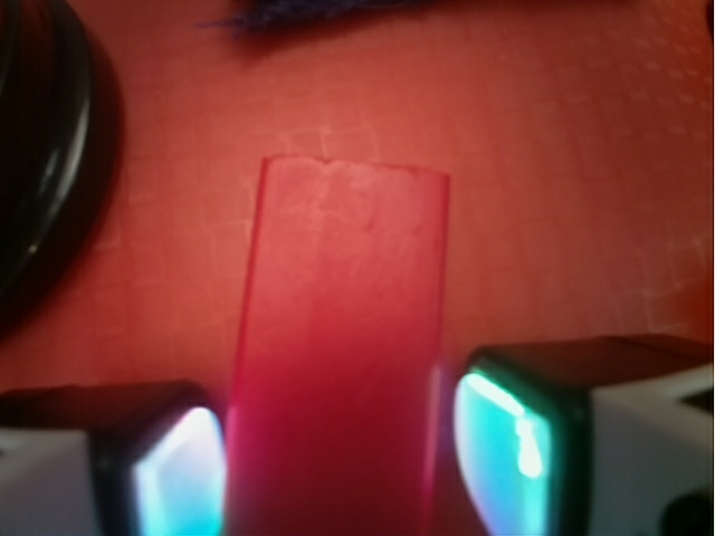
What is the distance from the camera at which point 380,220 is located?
0.176ft

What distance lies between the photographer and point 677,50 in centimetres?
7.8

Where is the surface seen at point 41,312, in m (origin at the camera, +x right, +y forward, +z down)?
(-0.058, 0.068, 0.008)

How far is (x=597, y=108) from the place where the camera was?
0.245 feet

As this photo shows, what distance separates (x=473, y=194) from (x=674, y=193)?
1.79 inches

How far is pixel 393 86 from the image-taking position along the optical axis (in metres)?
0.075

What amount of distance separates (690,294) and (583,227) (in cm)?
2.7

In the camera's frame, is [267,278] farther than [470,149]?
No

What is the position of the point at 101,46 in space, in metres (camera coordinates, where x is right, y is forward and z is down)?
(-0.053, 0.076, -0.050)

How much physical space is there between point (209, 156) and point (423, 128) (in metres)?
0.043

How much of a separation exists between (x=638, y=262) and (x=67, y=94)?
0.113m

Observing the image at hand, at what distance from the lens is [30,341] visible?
6.7cm

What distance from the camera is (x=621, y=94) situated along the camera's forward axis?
0.075 metres

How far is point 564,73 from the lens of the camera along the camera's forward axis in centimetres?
7.6

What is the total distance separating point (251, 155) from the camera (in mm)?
72

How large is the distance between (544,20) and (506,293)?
2.49 inches

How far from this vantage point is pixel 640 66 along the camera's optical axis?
77mm

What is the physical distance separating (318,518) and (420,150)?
0.217 feet

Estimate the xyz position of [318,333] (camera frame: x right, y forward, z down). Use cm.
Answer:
(-0.3, 5.2, 0.8)

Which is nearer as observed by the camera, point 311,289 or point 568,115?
point 311,289
